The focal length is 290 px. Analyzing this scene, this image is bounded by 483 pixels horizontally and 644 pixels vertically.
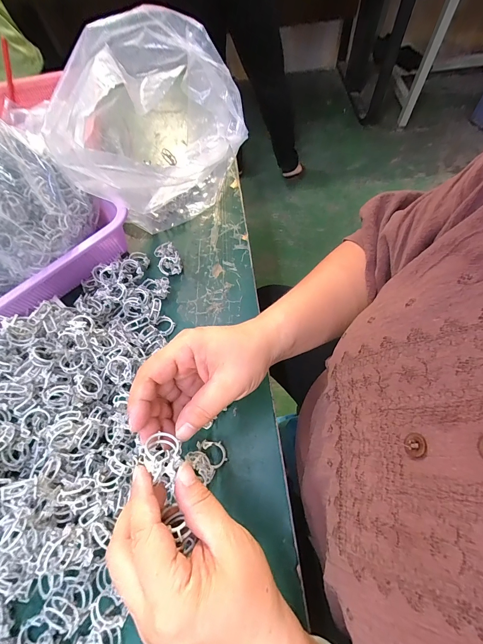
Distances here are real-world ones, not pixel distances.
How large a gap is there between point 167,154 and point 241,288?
0.930 ft

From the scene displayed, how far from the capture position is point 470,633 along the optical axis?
121mm

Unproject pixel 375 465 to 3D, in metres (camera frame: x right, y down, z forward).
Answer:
(0.084, 0.089, 0.181)

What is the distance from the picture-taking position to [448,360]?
0.545 ft

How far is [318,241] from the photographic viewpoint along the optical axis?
132.0cm

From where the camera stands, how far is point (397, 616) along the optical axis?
14.4cm

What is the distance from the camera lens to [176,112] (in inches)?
17.91

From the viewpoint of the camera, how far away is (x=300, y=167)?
4.596ft

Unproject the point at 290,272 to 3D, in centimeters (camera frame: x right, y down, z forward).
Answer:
(20.8, -21.2, 123.2)

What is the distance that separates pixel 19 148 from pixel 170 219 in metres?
0.186

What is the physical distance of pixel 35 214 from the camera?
0.344 metres

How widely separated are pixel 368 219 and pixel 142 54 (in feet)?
0.991

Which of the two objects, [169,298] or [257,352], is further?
[169,298]

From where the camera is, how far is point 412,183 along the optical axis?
1.531 meters

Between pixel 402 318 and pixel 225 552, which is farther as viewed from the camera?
pixel 402 318

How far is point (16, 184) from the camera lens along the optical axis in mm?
329

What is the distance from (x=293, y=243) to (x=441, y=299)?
118.7cm

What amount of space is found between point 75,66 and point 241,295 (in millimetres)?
281

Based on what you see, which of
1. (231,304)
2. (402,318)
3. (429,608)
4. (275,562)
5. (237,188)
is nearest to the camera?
(429,608)

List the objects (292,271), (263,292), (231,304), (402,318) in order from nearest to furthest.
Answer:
(402,318)
(231,304)
(263,292)
(292,271)

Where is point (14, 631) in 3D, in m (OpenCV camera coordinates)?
(-0.195, 0.266, 0.250)

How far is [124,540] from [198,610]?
0.056 meters

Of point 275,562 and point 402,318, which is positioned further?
point 275,562
